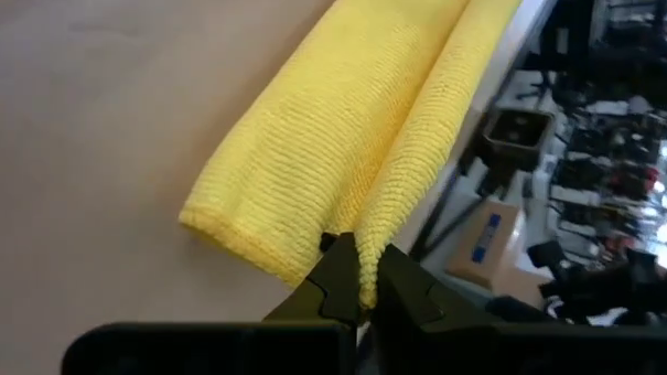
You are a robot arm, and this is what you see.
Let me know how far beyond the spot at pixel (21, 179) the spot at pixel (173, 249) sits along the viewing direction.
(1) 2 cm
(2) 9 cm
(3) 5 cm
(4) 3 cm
(4) 3 cm
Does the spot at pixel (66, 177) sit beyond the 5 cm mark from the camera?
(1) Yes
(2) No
(1) Yes
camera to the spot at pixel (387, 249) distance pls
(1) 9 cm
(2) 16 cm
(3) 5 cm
(1) 9 cm
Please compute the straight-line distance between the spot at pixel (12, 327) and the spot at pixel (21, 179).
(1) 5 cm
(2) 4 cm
(2) 4 cm
